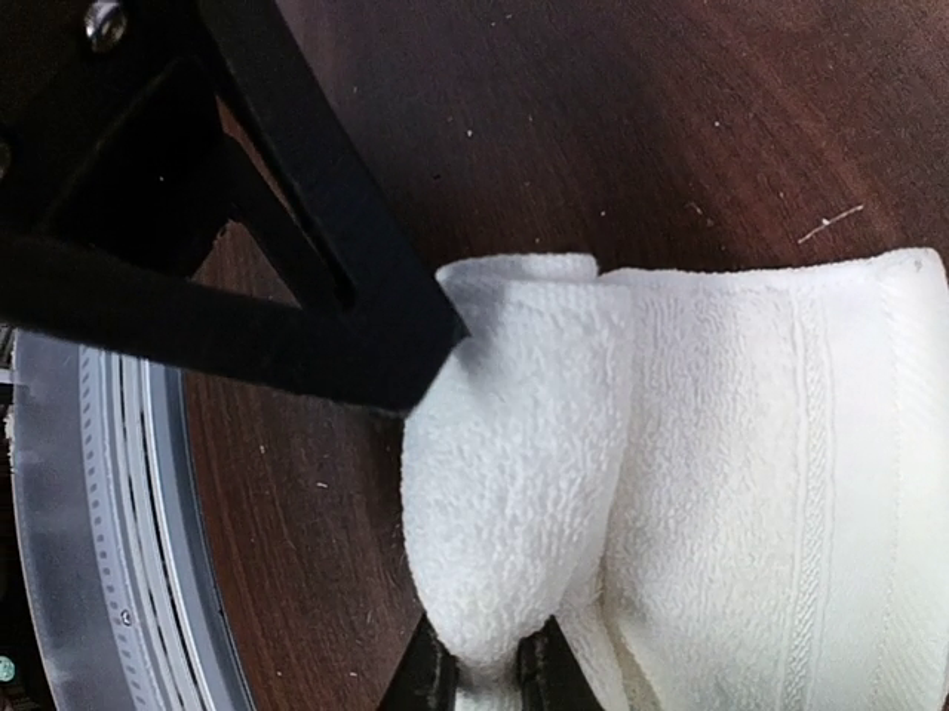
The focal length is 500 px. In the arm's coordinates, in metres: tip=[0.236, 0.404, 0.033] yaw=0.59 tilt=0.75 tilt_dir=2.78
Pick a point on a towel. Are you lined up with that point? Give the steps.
Towel: pixel (693, 465)
Spot straight below the gripper: (535, 590)
Offset right in the picture ≈ 0.039 m
Offset up in the picture ≈ 0.031 m
Picture right, in the arm's axes = (cos(yaw), sin(yaw)) = (cos(0.59), sin(0.59)) = (0.831, 0.556)
Picture up, in the arm's axes = (-sin(yaw), cos(yaw)) = (-0.556, 0.831)
Move = offset right · picture right + offset up · picture up = 0.039 · (0.831, 0.556) + 0.031 · (-0.556, 0.831) = (0.015, 0.047) m
New position = tip + move = (0.236, 0.404) + (0.015, 0.047) = (0.251, 0.451) m
Length of the move = √(0.015² + 0.047²) = 0.049 m
Lined up (within 0.02 m)? 0.049 ≥ 0.02, so no
